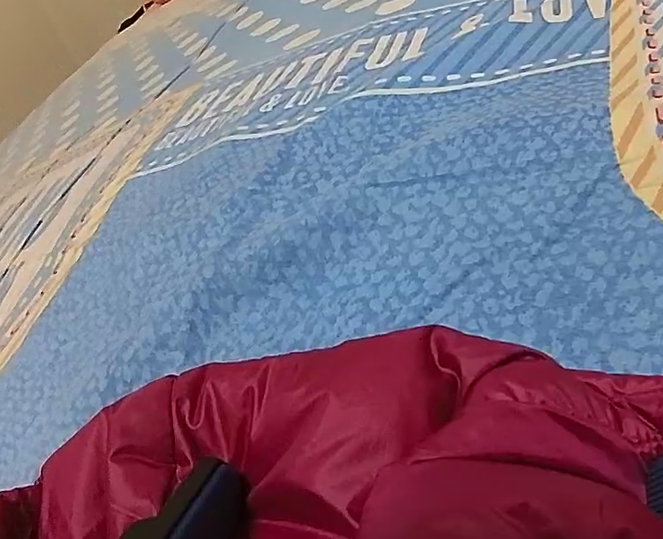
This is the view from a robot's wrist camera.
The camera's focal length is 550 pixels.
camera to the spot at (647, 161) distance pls The spot at (647, 161) sits about 0.150 meters away.
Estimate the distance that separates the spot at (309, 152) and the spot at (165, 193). Somewhere around 0.086 meters.
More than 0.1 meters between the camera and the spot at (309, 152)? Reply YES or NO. YES.
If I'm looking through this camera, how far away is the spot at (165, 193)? 0.273 meters from the camera.
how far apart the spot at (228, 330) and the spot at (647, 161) roughly 0.144 meters
